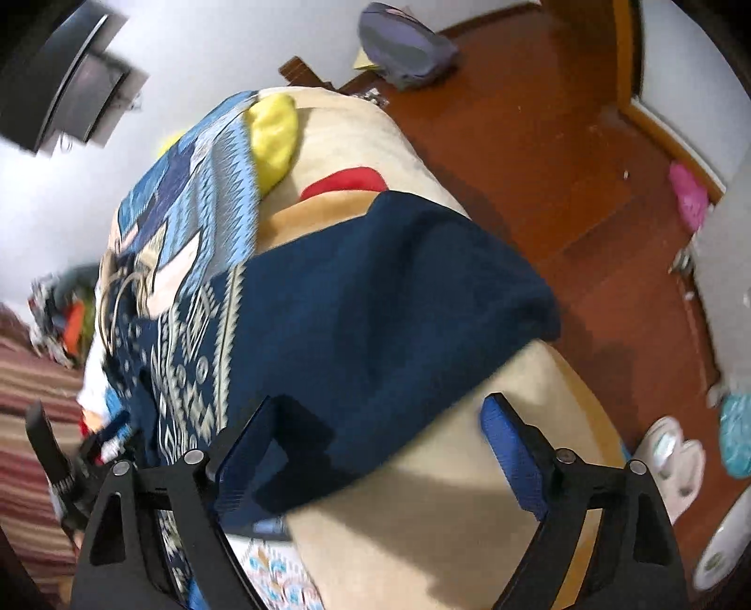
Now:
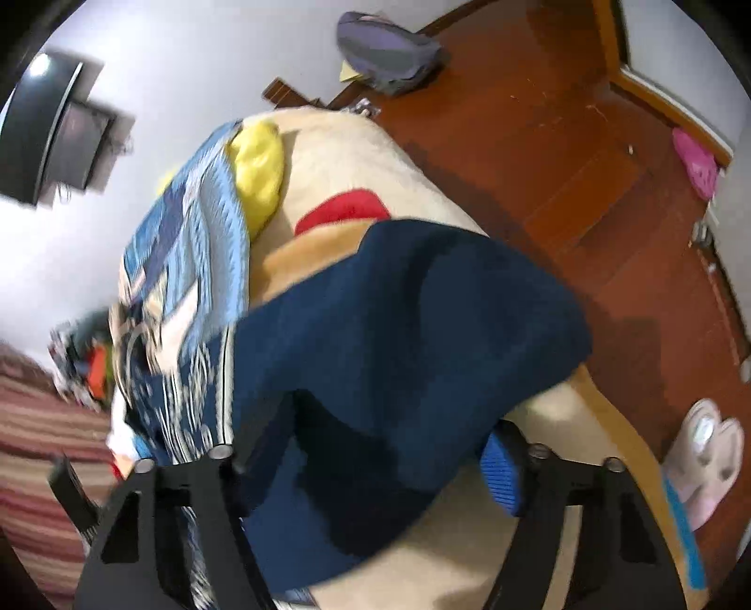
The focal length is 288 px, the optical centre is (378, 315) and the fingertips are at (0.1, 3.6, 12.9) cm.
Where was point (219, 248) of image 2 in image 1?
[227, 202]
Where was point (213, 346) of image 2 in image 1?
[217, 284]
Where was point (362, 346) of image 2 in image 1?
[359, 297]
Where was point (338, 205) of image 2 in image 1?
[345, 178]
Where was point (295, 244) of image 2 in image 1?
[303, 204]
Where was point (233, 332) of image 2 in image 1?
[240, 271]
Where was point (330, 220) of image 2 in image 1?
[337, 189]
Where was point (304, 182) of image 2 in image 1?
[314, 155]
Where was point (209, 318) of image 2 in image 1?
[211, 262]
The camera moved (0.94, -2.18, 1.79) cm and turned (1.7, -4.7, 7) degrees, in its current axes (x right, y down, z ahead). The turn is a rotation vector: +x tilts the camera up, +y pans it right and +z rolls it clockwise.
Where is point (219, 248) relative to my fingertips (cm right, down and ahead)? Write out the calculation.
In image 1: (227, 202)
Lens distortion: too large to triangulate
Depth ≈ 22.4 cm
Right of the camera ≈ -14.2 cm
Down from the camera ≈ -6.0 cm
Offset = (right, down, depth) − fingertips = (-14.2, -6.0, 22.4) − (0.1, 3.6, 12.9) = (-14.3, -9.6, 9.5) cm
Between the fingers? no
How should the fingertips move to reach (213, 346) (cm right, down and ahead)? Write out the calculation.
In image 1: (217, 284)
Lens distortion: too large to triangulate
Depth ≈ 15.0 cm
Right of the camera ≈ -9.8 cm
Down from the camera ≈ 1.8 cm
Offset = (right, down, depth) − fingertips = (-9.8, 1.8, 15.0) − (0.1, 3.6, 12.9) = (-9.9, -1.8, 2.1) cm
Between the fingers? no
